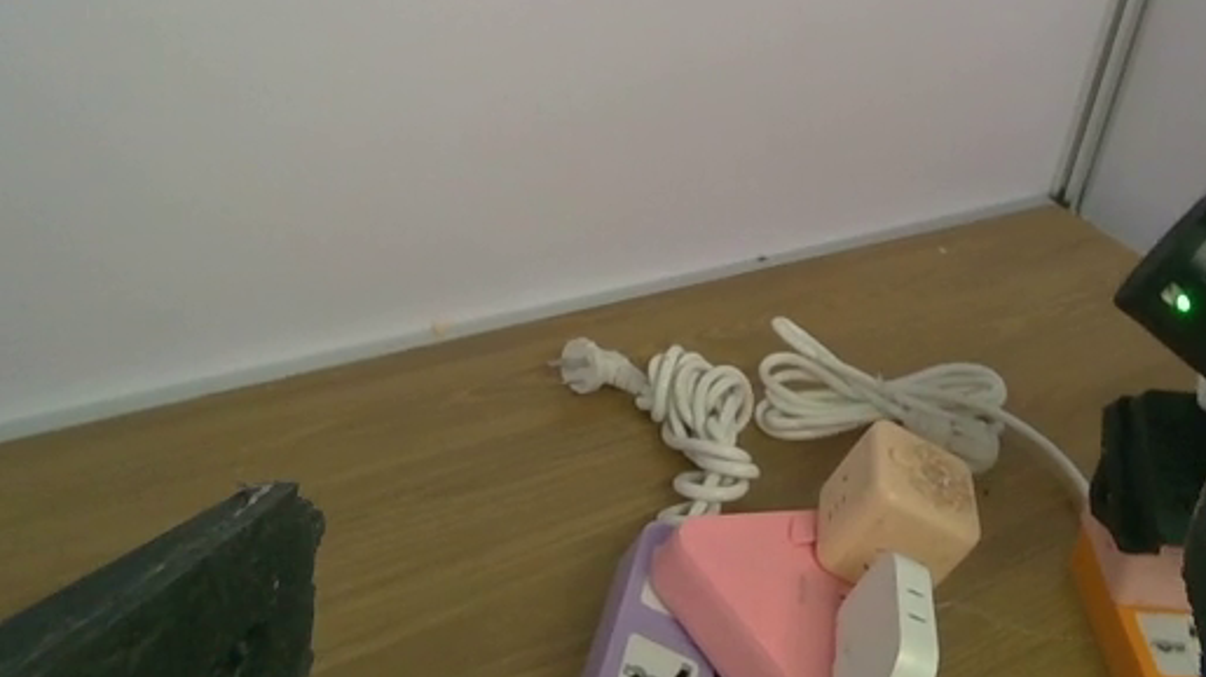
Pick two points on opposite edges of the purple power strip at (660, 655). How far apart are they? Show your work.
True span ≈ 5.2 cm
Endpoints: (599, 636), (713, 672)
Span in the image = √((713 - 599)² + (672 - 636)²) = 120 px
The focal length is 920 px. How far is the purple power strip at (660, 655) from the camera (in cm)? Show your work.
Distance from the camera = focal length × true span / span in the image = 920 × 5.2 / 120 = 39.9 cm
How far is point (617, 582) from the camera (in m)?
0.426
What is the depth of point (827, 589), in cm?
41.8
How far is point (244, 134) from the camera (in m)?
0.513
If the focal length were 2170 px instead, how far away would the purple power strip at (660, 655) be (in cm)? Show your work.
Distance from the camera = focal length × true span / span in the image = 2170 × 5.2 / 120 = 94.0 cm
